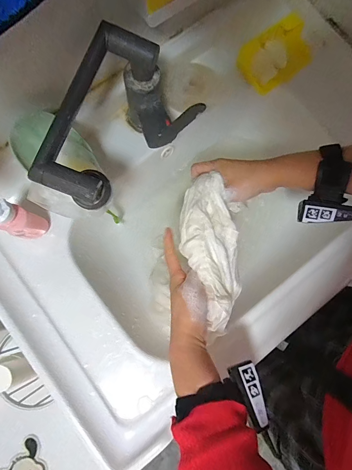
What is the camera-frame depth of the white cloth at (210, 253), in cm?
39.5
